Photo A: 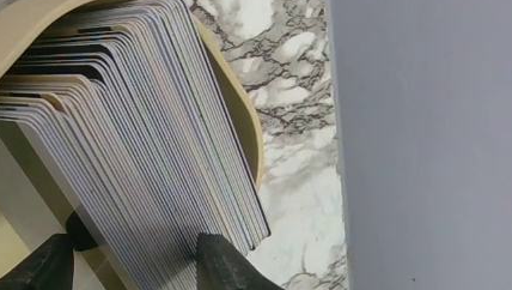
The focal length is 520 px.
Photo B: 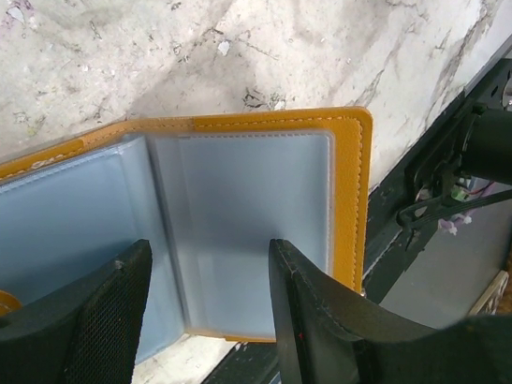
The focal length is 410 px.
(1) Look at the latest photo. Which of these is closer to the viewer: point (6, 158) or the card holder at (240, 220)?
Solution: I'd say point (6, 158).
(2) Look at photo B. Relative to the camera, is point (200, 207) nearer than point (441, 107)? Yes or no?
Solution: yes
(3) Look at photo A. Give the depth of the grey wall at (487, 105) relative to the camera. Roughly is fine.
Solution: 26 centimeters.
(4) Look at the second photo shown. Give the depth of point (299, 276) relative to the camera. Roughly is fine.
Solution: About 10 centimeters.
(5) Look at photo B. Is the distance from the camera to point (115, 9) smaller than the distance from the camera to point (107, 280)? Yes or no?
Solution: no
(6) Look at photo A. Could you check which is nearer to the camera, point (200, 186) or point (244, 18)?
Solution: Point (200, 186), I think.
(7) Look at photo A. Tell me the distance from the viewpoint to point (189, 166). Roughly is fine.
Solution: Around 14 centimeters.
